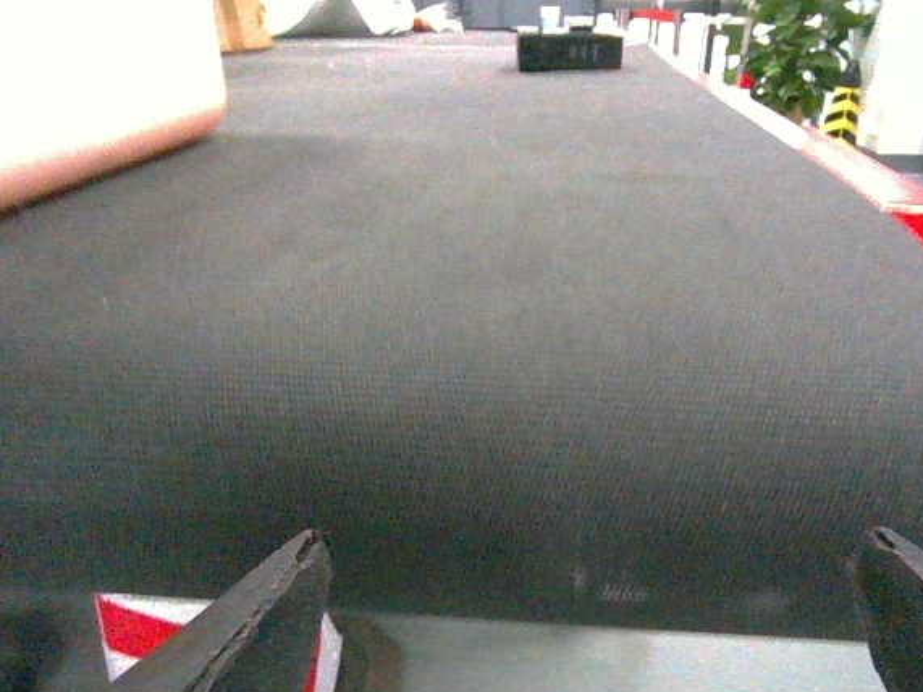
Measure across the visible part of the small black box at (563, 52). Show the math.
Physical size ≈ 14.2 cm
Opposite edges: (518, 52), (621, 52)
Apparent size = 621 − 518 = 103 px
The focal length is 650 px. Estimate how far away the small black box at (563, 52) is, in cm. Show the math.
Distance from the camera = focal length × physical size / apparent size = 650 × 14.2 / 103 = 89.6 cm
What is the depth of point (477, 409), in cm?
16.4
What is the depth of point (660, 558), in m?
0.16
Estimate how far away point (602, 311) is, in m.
0.20
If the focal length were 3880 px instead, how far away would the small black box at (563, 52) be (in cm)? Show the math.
Distance from the camera = focal length × physical size / apparent size = 3880 × 14.2 / 103 = 534.9 cm
